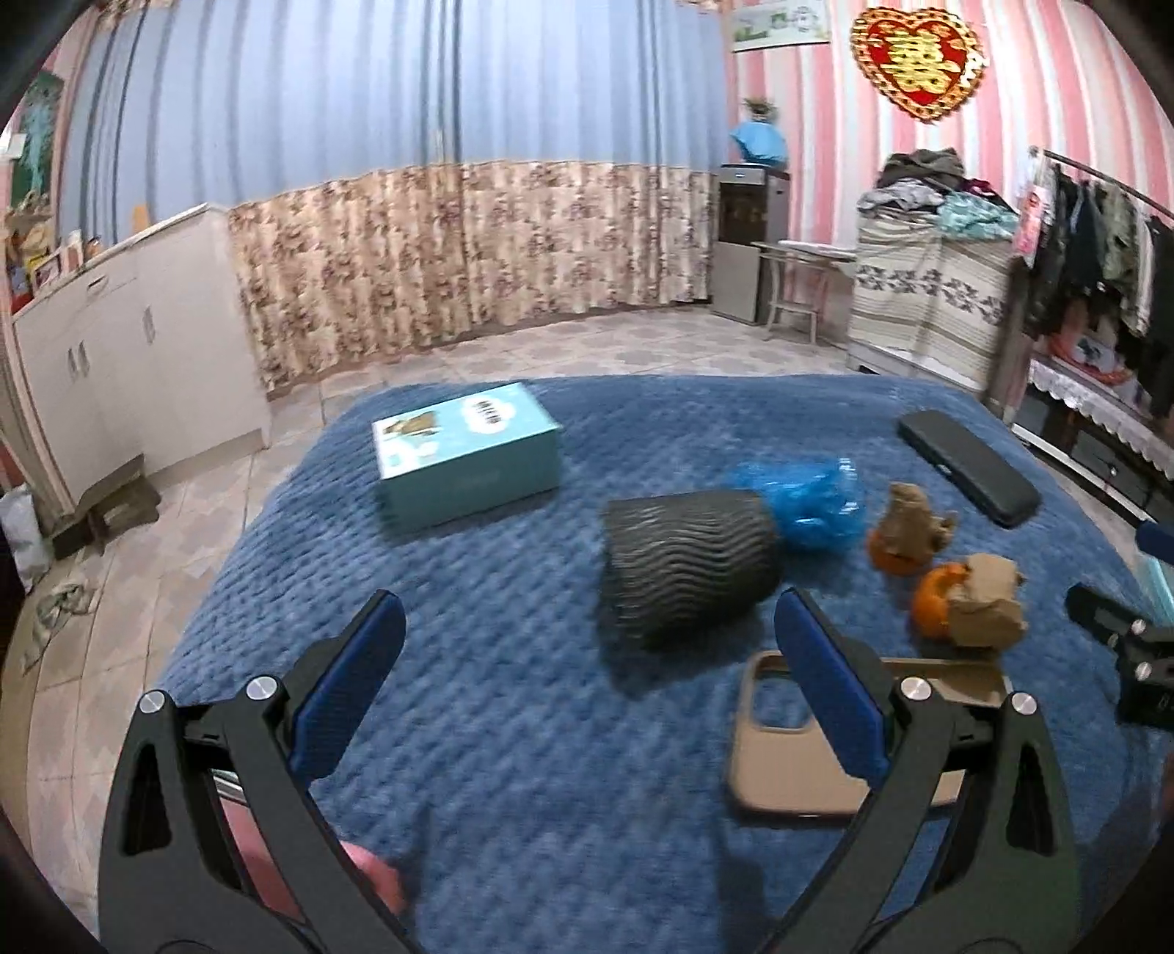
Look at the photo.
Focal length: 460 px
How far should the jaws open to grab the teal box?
Edge to edge, the teal box spans 111 millimeters.
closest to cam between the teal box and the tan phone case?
Measured from the camera, the closer of the teal box and the tan phone case is the tan phone case.
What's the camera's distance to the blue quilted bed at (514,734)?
From where the picture was taken, the blue quilted bed is about 160 millimeters away.
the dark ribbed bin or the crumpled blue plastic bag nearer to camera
Weighing the dark ribbed bin against the crumpled blue plastic bag for camera distance, the nearer is the dark ribbed bin.
